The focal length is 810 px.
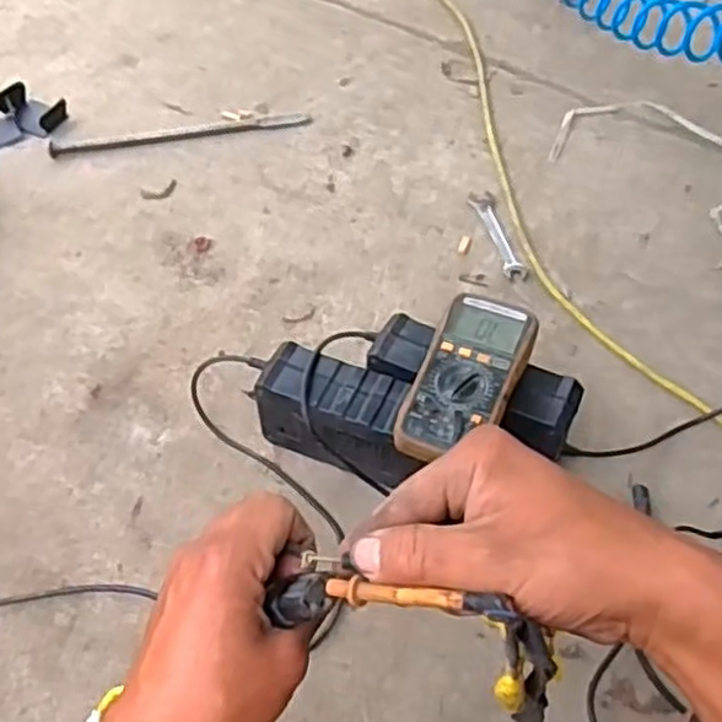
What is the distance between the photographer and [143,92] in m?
1.12

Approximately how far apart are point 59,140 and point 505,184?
571mm

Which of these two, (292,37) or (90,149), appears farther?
(292,37)

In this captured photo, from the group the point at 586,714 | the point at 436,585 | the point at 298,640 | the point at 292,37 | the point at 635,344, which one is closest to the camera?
the point at 436,585

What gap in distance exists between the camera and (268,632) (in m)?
0.34

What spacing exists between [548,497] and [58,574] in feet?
1.93

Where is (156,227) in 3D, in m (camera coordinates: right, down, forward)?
(-0.247, -0.160, 0.994)

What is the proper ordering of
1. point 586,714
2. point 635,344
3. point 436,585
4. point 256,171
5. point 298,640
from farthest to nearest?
point 256,171 > point 635,344 > point 586,714 > point 298,640 > point 436,585

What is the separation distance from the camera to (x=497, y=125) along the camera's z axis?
3.492 feet

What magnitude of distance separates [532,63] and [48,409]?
30.55 inches

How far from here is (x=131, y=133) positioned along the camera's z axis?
107.3cm

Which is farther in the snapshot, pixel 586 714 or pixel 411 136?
pixel 411 136

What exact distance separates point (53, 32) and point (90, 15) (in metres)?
0.06

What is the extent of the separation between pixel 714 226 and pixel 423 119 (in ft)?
1.27

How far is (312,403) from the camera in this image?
0.74 metres

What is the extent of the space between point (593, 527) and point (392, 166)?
80.0 centimetres

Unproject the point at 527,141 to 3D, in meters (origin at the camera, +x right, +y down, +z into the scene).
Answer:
(0.212, -0.278, 1.045)

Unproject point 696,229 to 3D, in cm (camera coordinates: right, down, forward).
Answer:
(39.1, -15.3, 94.7)

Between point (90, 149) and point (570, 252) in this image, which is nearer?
point (570, 252)

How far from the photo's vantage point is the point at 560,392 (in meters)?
0.74

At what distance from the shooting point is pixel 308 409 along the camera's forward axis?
2.430 ft

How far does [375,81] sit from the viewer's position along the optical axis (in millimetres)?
1128

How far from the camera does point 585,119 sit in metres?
1.06
